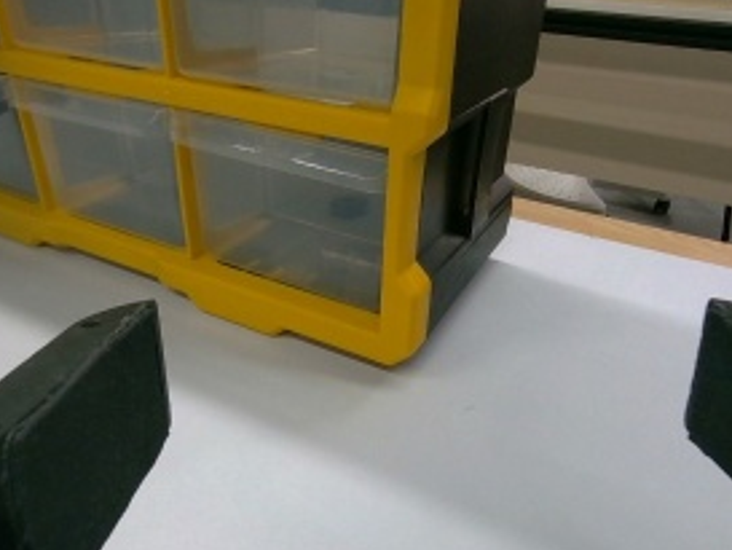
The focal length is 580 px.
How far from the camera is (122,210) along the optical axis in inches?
13.43

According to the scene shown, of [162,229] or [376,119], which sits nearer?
[376,119]

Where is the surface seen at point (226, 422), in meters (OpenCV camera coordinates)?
(-0.059, 0.063, 0.247)

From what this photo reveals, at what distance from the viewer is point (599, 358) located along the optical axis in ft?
0.962

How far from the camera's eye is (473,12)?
0.731 ft

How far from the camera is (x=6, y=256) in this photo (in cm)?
36.6

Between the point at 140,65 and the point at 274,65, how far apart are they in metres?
0.081

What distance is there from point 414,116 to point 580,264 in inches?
8.40

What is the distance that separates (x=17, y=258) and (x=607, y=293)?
0.363 m

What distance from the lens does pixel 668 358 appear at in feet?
0.968

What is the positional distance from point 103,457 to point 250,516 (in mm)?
145

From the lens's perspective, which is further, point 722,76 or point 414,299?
point 722,76

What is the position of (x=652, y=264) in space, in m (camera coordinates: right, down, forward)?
(0.192, -0.007, 0.384)

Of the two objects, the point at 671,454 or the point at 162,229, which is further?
the point at 162,229

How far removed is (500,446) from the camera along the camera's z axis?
0.782 ft

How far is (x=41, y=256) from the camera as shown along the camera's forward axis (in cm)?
36.7

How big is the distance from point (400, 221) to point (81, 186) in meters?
0.216

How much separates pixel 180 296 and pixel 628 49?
4.062 feet

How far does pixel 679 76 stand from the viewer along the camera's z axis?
1.222 m

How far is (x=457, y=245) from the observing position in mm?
290

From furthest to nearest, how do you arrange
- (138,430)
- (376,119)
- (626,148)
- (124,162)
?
(626,148), (124,162), (376,119), (138,430)

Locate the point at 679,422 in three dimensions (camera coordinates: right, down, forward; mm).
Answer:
(139, 65, 253)

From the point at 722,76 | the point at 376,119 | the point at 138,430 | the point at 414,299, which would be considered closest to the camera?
the point at 138,430
